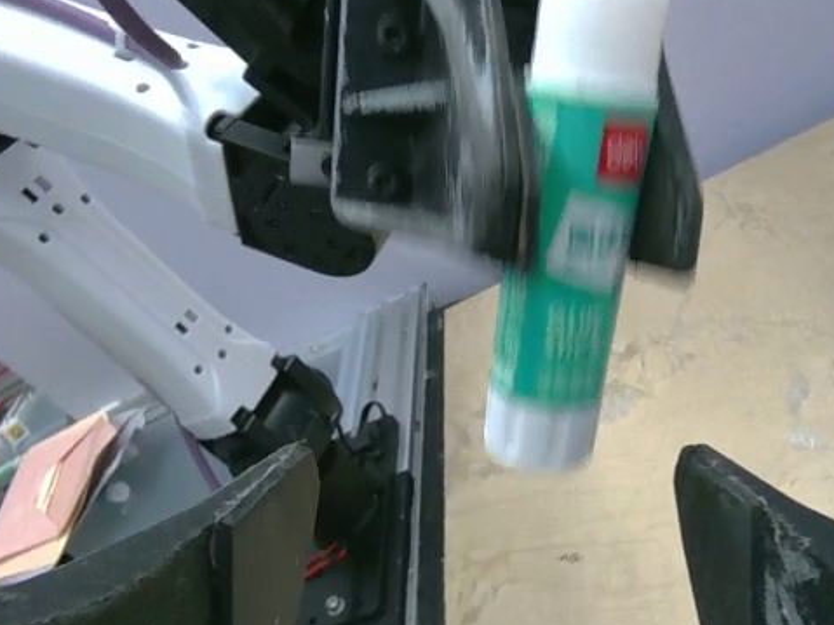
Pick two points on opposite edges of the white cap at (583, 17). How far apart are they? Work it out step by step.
Physical span ≈ 1.8 cm
Edges: (538, 12), (664, 28)
Span in the image = sqrt((664 - 538)^2 + (28 - 12)^2) = 127 px
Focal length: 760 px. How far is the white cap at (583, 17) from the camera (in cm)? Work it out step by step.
Distance from the camera = focal length * physical span / span in the image = 760 * 1.8 / 127 = 10.8 cm
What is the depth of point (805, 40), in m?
0.659
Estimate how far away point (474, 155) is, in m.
0.101
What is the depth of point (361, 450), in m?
0.630
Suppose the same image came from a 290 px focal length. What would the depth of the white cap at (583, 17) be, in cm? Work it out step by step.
Distance from the camera = focal length * physical span / span in the image = 290 * 1.8 / 127 = 4.1 cm
